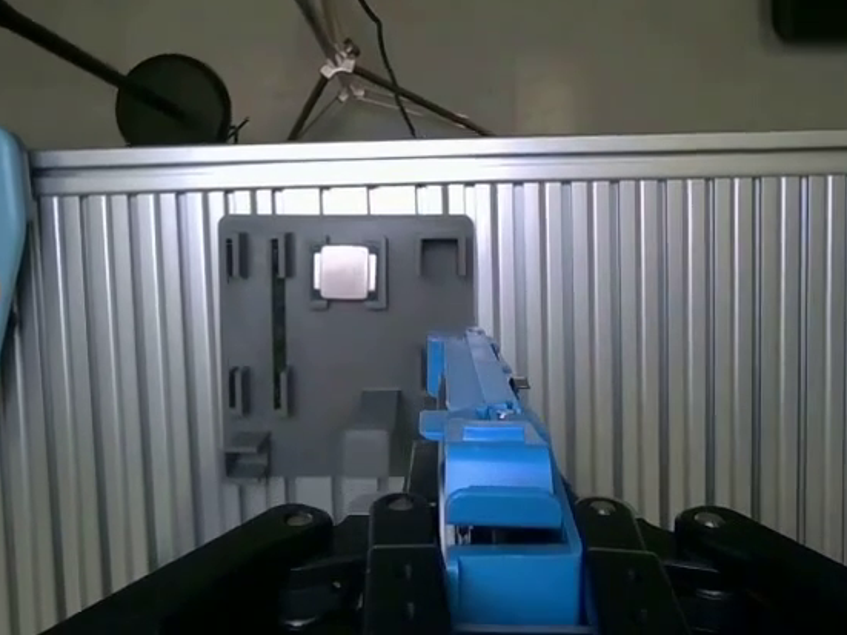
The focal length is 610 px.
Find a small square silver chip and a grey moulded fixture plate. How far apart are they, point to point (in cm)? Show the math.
Small square silver chip: pixel (343, 272), depth ~ 48.2 cm
Grey moulded fixture plate: pixel (343, 362), depth ~ 49.2 cm
Difference in the image plane ~ 7.2 cm
Depth difference = 49.2 - 48.2 = 1.0 cm
Total distance = sqrt(difference in the image plane**2 + depth difference**2) = sqrt(7.2**2 + 1.0**2) = 7.3 cm
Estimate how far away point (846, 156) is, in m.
0.502
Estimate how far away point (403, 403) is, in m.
0.489
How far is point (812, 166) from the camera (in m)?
0.502
